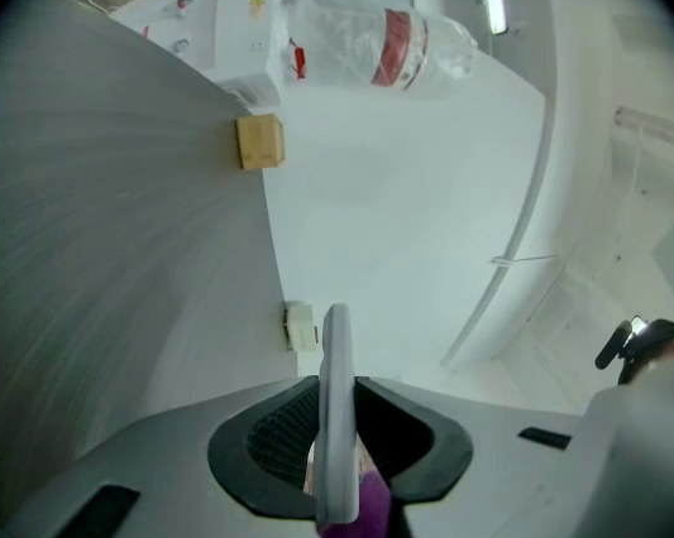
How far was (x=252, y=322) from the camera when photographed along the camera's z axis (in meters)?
0.382

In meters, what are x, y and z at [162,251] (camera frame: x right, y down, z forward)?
(-0.161, -0.019, 0.139)

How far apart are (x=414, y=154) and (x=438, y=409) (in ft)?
2.599

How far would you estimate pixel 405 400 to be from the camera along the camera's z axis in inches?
2.79

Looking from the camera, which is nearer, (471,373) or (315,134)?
(315,134)

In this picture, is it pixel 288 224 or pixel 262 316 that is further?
pixel 288 224

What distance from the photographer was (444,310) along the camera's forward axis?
1162 millimetres

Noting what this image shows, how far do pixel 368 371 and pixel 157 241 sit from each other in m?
1.617

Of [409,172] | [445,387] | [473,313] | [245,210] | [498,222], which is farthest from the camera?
[445,387]

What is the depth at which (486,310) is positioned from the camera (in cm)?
119.4

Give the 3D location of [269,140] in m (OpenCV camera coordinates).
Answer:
(-0.140, -0.276, 0.357)

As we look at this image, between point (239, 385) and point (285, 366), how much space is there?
45.3cm

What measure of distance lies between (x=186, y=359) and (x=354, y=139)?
0.714 meters

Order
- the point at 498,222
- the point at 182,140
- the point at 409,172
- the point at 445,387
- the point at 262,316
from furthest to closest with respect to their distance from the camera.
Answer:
1. the point at 445,387
2. the point at 498,222
3. the point at 409,172
4. the point at 262,316
5. the point at 182,140

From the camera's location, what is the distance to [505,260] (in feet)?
3.309

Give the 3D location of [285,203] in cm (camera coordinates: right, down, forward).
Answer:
(-18.4, -23.6, 65.8)

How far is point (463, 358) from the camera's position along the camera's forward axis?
5.264 feet

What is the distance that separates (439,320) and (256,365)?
49.05 inches

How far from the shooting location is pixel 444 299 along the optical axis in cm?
110.7

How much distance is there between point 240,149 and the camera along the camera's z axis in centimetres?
35.2

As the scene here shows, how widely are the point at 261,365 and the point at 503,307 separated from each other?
5.888 feet

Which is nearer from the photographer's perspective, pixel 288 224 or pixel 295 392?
pixel 295 392

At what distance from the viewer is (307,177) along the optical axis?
2.051 ft
